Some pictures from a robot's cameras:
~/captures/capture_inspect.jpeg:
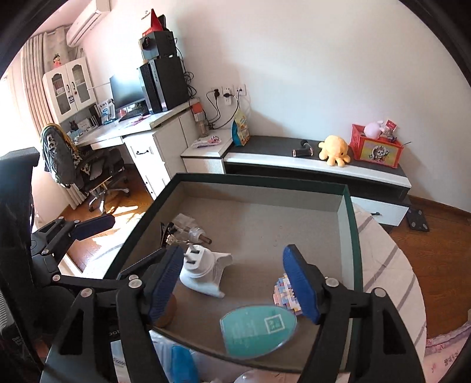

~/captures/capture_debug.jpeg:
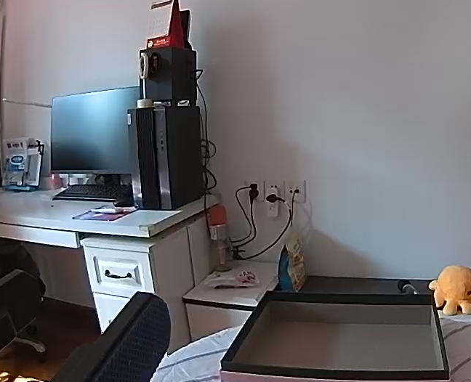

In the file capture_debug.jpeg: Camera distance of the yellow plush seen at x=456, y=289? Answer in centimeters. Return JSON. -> {"value_cm": 130.5}
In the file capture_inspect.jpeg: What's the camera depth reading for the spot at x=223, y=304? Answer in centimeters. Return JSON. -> {"value_cm": 18.5}
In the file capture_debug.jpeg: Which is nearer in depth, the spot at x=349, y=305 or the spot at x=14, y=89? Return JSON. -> {"value": "spot at x=349, y=305"}
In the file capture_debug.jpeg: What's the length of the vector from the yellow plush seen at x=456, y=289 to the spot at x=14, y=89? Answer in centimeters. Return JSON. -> {"value_cm": 244.3}
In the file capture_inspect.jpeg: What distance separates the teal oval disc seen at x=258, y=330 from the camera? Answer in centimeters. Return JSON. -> {"value_cm": 13.0}
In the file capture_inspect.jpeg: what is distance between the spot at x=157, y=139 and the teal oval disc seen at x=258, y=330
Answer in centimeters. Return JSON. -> {"value_cm": 102.6}
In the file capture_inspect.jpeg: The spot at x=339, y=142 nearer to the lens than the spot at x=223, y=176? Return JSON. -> {"value": false}
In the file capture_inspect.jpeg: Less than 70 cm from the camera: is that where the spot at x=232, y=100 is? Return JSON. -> {"value": false}
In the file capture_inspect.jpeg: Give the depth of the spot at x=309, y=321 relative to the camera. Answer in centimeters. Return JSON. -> {"value_cm": 15.3}
